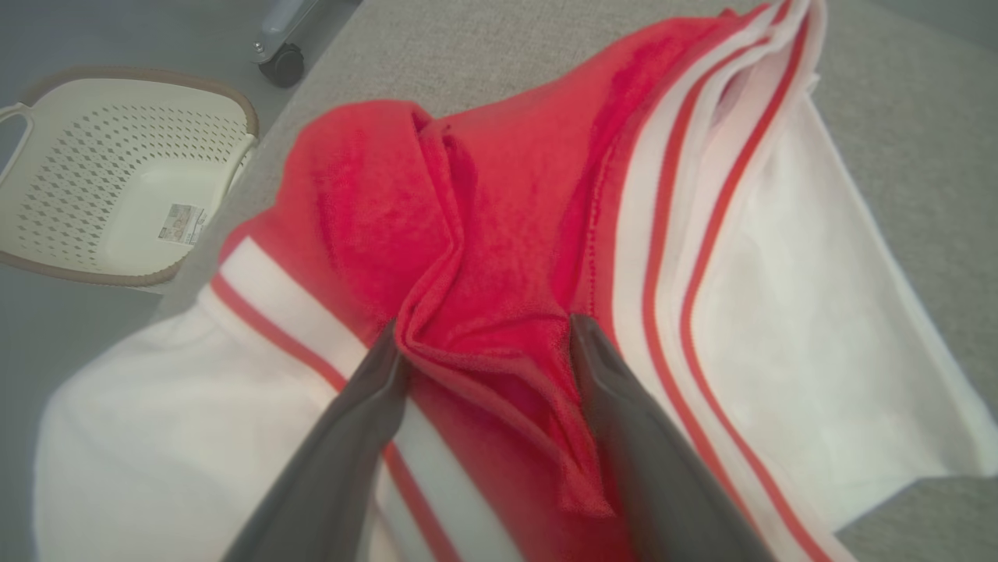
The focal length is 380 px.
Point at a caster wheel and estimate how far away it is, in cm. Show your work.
Pixel: (283, 65)
Edges: (269, 81), (302, 53)
Size in the image = √((302 − 269)² + (81 − 53)²) = 43 px
Actual size ≈ 6.6 cm
Distance = focal length × actual size ÷ size in the image = 380 × 6.6 ÷ 43 = 58.3 cm
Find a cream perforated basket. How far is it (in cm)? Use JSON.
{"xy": [117, 203], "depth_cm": 50.8}
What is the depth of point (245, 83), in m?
0.640
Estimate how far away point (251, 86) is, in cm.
63.9
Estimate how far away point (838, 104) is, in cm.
16.3
